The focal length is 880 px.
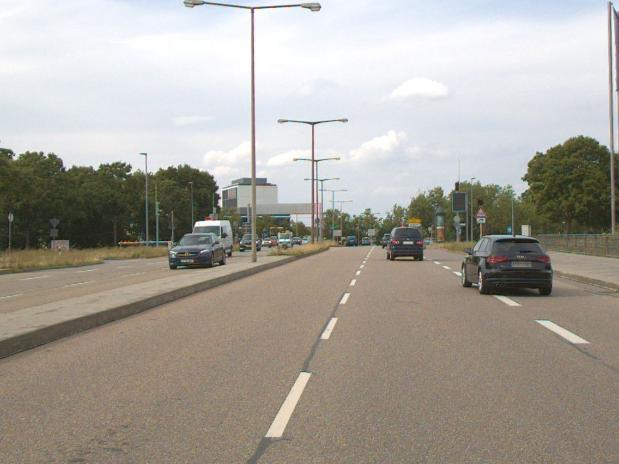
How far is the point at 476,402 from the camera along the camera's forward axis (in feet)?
25.2

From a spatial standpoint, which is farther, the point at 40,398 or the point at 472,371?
the point at 472,371

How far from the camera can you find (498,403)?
25.0 ft

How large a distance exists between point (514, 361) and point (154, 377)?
13.4ft

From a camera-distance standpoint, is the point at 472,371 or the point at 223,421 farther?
the point at 472,371

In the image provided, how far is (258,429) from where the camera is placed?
6.62 metres

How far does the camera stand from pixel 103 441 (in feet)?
20.4

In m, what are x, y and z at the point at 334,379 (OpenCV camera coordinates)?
(0.26, 1.44, 8.98)

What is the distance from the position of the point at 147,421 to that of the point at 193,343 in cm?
471

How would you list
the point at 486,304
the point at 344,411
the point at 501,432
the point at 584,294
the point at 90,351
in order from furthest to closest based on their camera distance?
the point at 584,294, the point at 486,304, the point at 90,351, the point at 344,411, the point at 501,432

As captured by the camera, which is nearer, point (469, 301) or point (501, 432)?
point (501, 432)

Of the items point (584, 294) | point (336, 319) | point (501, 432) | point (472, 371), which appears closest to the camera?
point (501, 432)

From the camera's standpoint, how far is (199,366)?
32.0 feet

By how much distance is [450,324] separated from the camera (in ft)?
46.9

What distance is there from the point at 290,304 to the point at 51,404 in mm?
10692

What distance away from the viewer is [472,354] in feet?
34.9

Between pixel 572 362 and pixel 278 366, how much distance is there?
338cm

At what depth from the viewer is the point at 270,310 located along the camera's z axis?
16807 millimetres

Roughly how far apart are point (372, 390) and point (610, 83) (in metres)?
69.8

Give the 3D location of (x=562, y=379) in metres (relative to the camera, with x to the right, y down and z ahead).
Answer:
(2.60, 1.44, 8.90)

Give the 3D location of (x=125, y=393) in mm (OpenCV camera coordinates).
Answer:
(-1663, 1395, 8125)

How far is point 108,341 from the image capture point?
11836mm

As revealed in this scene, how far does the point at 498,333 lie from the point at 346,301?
622 centimetres
